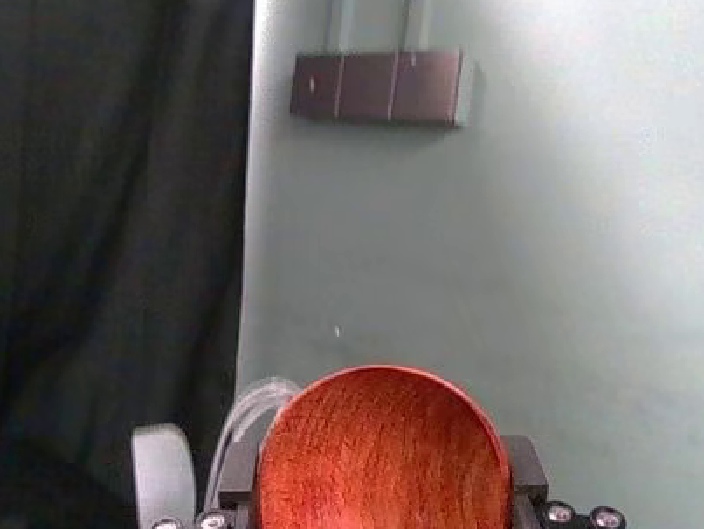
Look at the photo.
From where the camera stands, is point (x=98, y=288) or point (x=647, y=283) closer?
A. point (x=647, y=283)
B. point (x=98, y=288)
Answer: A. point (x=647, y=283)
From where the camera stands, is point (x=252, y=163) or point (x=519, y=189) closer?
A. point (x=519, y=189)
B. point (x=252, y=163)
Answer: A. point (x=519, y=189)
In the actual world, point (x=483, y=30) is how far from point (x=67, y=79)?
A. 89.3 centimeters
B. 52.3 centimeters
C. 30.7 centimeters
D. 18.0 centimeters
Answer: B. 52.3 centimeters
